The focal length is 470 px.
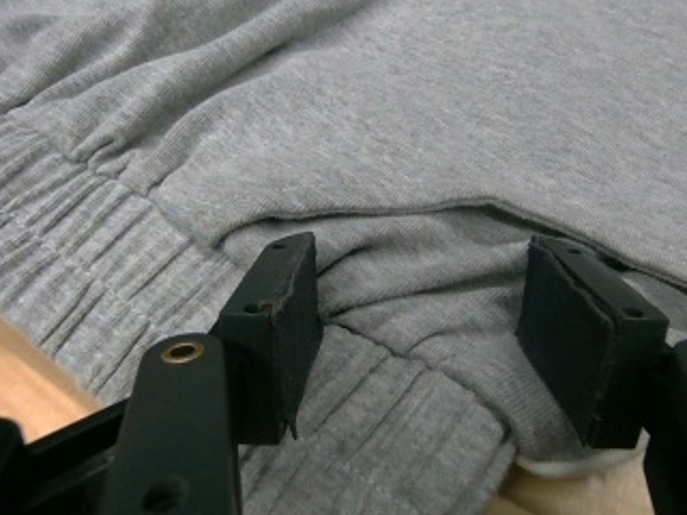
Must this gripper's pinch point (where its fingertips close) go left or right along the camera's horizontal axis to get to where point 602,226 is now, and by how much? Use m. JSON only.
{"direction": "right", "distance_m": 0.038}

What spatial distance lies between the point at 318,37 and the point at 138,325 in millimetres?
115

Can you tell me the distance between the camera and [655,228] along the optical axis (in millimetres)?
95

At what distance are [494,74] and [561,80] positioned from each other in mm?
19

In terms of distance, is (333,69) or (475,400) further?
(333,69)

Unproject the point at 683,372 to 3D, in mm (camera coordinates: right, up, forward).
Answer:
(46, -15, 59)

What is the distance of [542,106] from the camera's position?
4.92 inches

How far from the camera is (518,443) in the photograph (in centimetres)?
8.1

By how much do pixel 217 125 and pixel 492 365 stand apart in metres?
0.095

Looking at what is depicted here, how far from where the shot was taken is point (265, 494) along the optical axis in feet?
0.266

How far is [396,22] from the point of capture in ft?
0.534

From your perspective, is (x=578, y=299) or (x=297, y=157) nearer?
(x=578, y=299)

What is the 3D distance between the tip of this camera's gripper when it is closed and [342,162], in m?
0.036

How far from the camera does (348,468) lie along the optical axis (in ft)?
0.263

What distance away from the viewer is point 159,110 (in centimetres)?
13.5

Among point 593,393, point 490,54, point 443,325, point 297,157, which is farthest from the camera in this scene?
point 490,54

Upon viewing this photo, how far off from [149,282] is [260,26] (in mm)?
91

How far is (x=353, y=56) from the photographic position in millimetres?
146

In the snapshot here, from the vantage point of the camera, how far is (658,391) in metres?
0.064

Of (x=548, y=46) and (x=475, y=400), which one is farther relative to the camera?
(x=548, y=46)

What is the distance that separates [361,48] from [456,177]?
0.218 ft

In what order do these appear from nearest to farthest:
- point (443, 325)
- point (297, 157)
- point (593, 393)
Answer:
1. point (593, 393)
2. point (443, 325)
3. point (297, 157)

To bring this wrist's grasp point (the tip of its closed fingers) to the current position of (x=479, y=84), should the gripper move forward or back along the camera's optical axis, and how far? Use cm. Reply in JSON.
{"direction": "forward", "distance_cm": 2.2}

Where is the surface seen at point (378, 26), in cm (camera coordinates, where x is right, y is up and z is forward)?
(1.3, 8.1, 16.3)

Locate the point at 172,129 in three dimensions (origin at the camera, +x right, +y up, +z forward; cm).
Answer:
(-4.5, 3.4, 12.9)

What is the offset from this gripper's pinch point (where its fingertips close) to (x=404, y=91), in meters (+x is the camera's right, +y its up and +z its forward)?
(-0.001, 0.055, 0.022)

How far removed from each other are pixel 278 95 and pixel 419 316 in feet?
0.261
